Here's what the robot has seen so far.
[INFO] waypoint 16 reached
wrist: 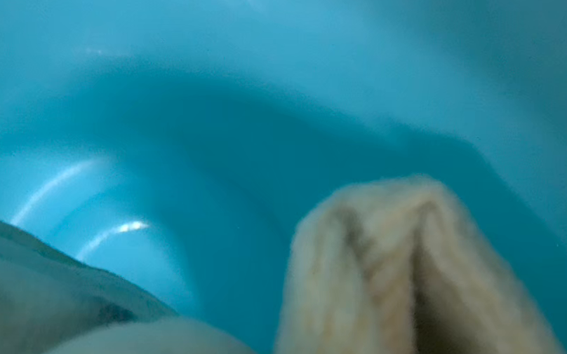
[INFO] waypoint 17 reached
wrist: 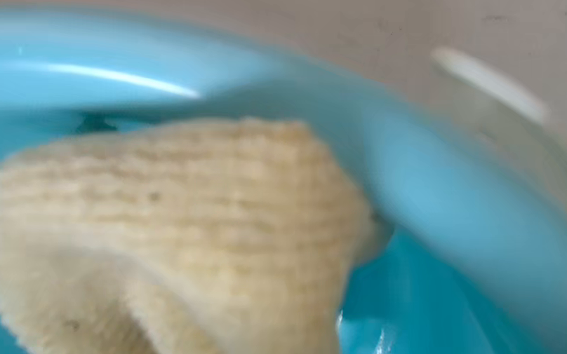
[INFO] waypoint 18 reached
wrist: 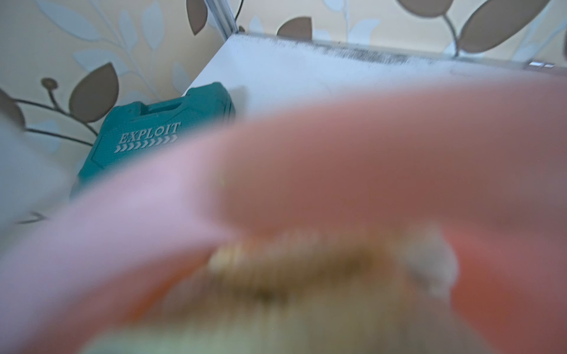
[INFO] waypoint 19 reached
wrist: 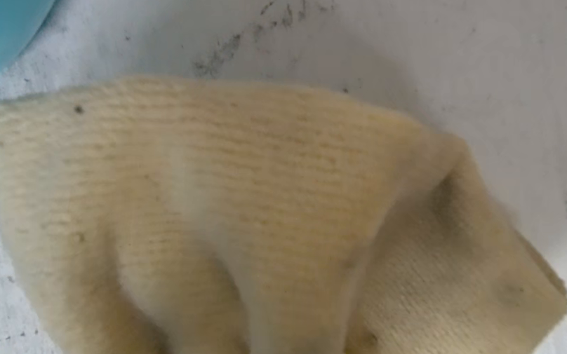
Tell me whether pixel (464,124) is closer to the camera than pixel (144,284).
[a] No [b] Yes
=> a
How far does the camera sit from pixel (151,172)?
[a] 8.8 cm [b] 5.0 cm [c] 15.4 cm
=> a
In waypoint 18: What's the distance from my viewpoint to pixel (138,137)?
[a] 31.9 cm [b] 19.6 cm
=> a
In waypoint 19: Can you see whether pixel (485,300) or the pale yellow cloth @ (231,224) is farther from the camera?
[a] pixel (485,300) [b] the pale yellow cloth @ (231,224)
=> a
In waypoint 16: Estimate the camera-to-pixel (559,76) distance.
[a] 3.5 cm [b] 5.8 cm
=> b
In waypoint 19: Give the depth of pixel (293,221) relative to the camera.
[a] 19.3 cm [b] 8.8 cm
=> b
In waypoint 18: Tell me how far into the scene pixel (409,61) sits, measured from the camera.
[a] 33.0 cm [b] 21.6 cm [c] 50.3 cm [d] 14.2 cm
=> a
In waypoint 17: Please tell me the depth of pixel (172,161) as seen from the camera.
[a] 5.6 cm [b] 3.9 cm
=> a
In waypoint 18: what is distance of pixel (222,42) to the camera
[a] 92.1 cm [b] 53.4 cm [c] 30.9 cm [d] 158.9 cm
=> b
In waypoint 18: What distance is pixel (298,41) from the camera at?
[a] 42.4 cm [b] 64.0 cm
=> a
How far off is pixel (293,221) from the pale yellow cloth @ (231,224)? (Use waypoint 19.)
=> 1.2 cm.
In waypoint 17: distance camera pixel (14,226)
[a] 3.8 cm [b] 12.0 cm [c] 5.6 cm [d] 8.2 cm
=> c
